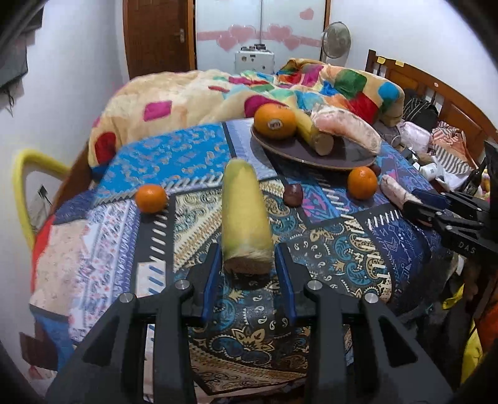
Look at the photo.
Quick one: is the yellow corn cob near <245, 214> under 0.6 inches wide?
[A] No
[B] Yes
[A]
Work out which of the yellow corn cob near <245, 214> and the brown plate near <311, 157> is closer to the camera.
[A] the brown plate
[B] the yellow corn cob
[B]
